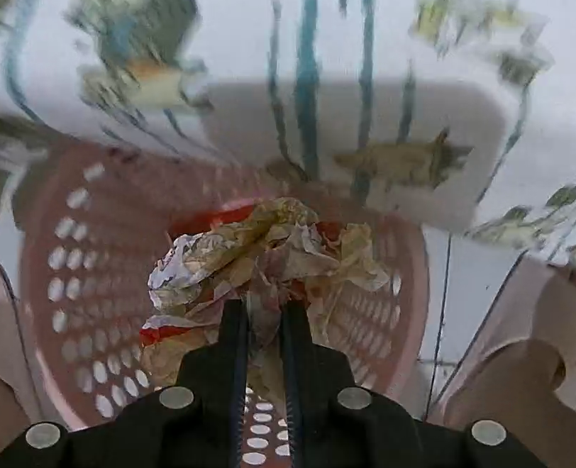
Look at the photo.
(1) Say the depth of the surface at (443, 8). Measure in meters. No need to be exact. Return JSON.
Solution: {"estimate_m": 0.11}
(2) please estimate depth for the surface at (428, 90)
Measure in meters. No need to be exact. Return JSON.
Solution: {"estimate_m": 0.11}
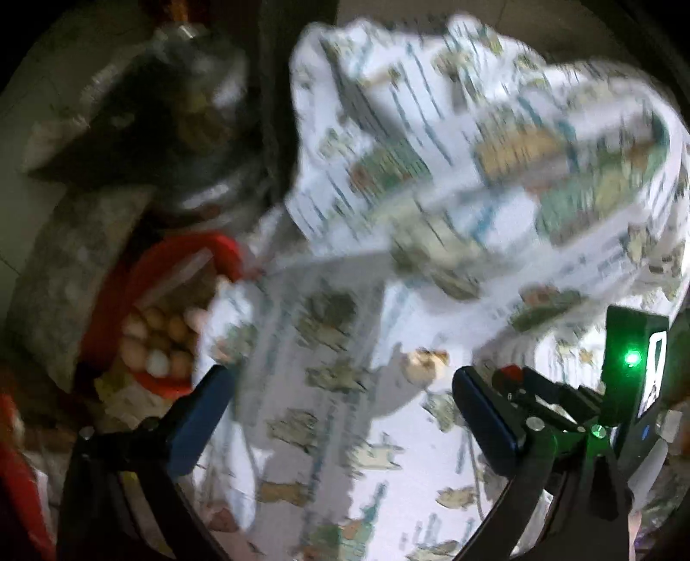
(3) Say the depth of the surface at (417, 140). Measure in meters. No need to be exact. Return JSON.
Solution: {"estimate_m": 0.15}
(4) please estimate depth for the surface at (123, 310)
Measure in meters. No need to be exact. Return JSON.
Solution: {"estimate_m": 0.27}
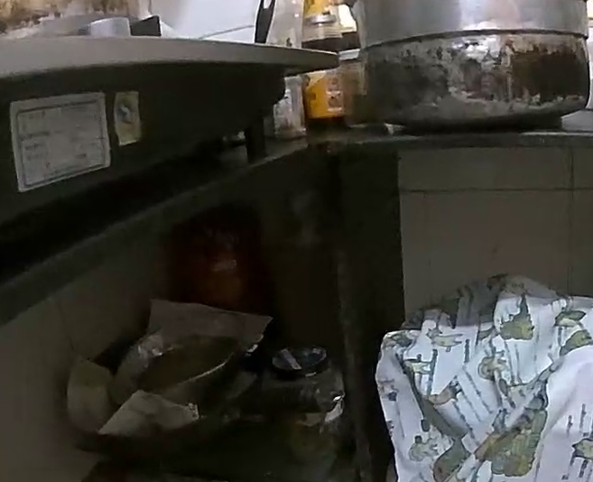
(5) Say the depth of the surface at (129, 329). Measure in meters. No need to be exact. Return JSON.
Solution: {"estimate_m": 0.95}
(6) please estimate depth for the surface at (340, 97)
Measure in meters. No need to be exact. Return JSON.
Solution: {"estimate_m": 0.75}
